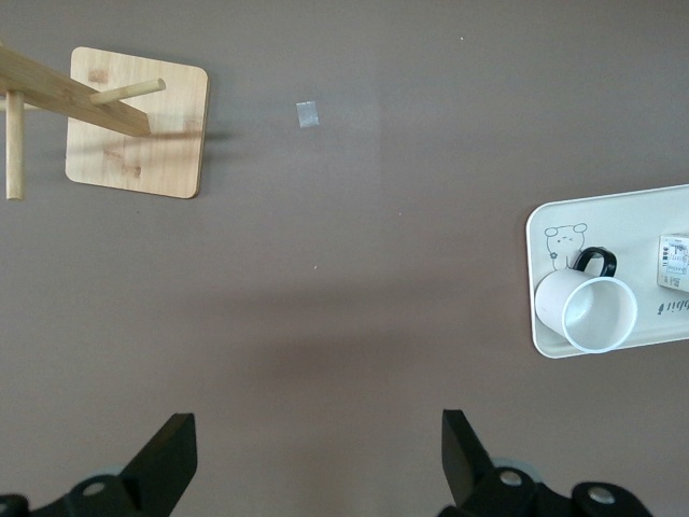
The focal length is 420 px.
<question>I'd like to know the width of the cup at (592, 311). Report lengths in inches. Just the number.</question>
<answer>3.8</answer>
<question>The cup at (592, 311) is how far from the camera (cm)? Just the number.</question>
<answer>57.6</answer>
